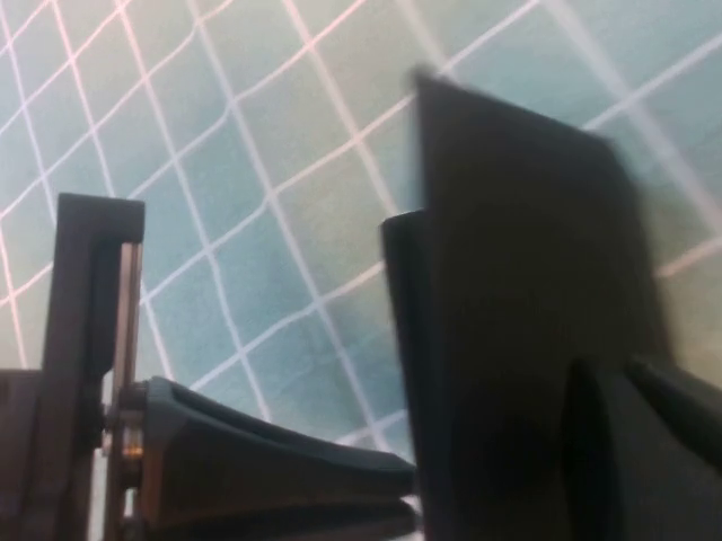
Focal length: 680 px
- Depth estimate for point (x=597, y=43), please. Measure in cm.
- 27cm
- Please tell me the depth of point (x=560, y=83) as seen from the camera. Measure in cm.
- 27cm
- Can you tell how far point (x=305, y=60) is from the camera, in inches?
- 13in
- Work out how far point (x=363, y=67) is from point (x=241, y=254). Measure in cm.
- 10cm
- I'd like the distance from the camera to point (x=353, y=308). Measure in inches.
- 11in
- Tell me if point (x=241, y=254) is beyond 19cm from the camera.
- yes
